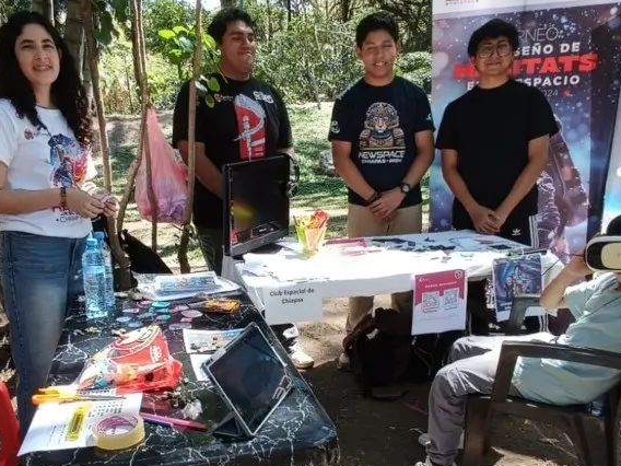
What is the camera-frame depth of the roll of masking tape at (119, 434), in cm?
140.1
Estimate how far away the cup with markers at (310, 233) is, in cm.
292.6
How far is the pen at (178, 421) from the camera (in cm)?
150.3
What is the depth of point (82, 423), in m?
1.514
